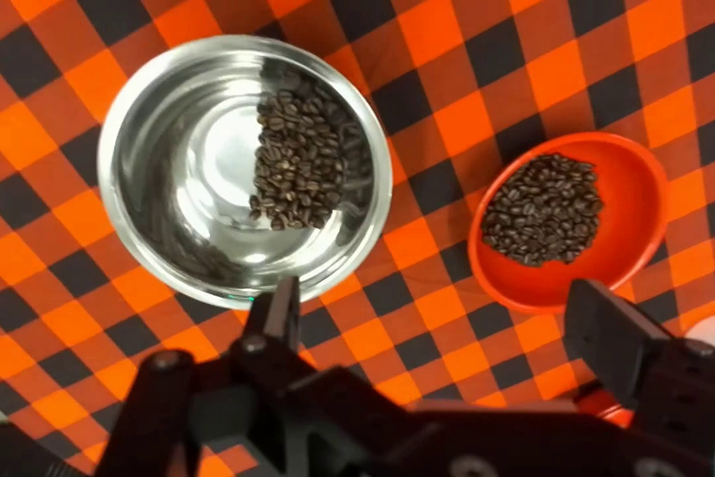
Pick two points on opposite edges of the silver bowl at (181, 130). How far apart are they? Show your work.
True size ≈ 19.8 cm
Edges: (101, 191), (387, 149)
Size in the image = √((387 - 101)² + (191 - 149)²) = 289 px
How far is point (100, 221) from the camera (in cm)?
42.4
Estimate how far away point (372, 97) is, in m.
0.390
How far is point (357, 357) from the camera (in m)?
0.513
